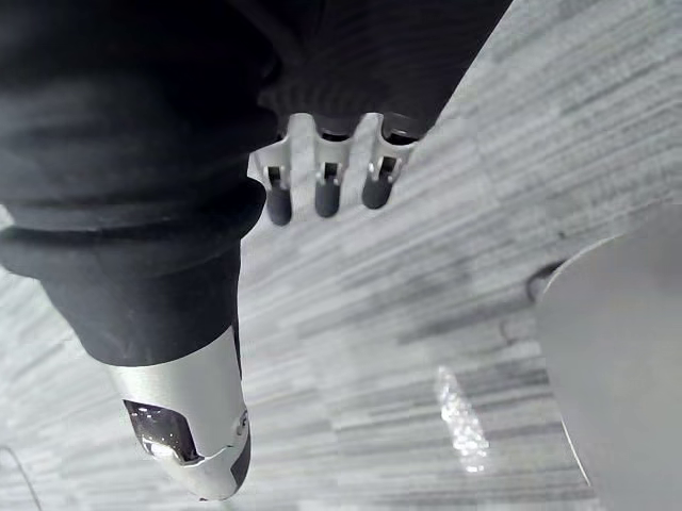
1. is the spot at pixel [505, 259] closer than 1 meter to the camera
Yes.
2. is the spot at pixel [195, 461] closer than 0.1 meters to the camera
Yes.
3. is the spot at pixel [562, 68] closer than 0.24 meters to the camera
No.
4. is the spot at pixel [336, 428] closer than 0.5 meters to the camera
No.
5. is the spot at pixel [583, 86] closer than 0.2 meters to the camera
No.
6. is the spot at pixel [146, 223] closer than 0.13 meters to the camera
Yes.
